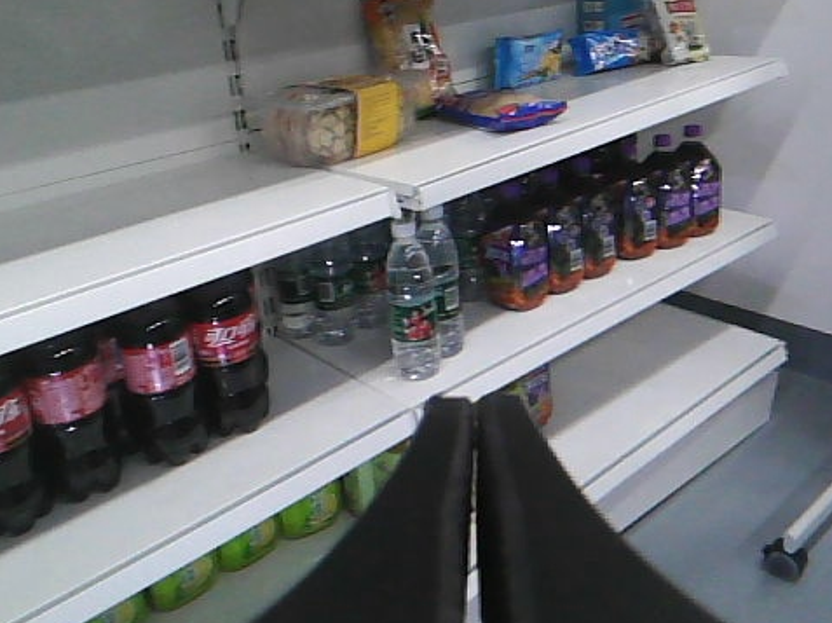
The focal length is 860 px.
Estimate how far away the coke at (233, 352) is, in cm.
101.2
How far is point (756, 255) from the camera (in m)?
1.938
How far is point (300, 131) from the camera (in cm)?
109.1
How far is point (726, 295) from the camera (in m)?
2.034
